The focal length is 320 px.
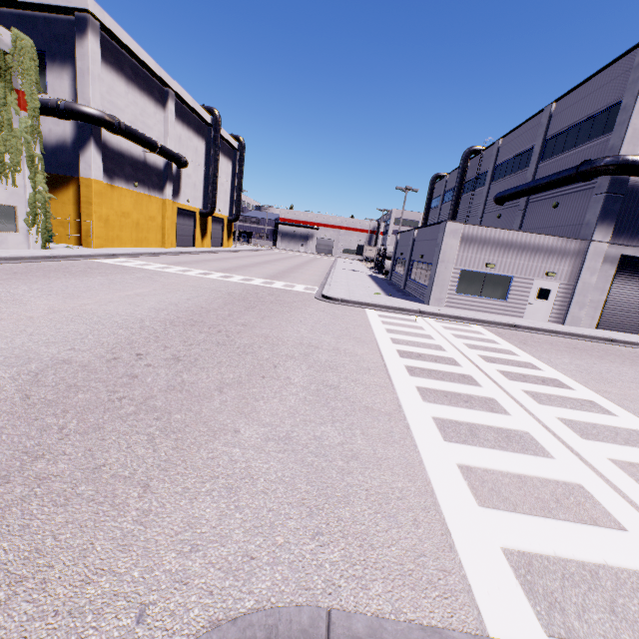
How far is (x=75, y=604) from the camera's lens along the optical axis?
247 cm

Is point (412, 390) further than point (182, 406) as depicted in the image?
Yes

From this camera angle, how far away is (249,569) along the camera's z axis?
2912 mm

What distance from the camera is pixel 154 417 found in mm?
4953

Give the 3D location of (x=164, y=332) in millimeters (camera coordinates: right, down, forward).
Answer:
(-4279, 371, 8805)

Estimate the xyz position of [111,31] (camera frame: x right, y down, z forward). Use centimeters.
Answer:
(-1451, -2007, 2227)

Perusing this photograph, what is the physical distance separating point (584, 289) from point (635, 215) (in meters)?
4.58

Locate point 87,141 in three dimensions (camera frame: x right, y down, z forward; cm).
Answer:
(-1625, -1247, 2236)

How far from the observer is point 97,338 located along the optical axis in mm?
7730

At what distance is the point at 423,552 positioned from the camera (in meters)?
3.32

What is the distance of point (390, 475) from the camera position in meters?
4.41

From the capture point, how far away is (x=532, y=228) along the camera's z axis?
78.1ft

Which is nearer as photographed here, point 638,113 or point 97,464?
point 97,464

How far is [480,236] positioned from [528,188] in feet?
29.0

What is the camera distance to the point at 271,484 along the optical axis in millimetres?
3947

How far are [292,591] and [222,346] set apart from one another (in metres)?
6.27

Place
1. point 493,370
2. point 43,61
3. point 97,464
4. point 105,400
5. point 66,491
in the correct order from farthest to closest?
point 43,61 → point 493,370 → point 105,400 → point 97,464 → point 66,491

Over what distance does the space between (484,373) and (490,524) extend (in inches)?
238

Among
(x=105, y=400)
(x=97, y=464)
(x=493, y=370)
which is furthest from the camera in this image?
(x=493, y=370)

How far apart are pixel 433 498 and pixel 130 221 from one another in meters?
32.2

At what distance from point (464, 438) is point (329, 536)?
10.9 feet

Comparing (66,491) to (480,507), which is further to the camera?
(480,507)

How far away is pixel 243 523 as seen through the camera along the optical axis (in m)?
3.36
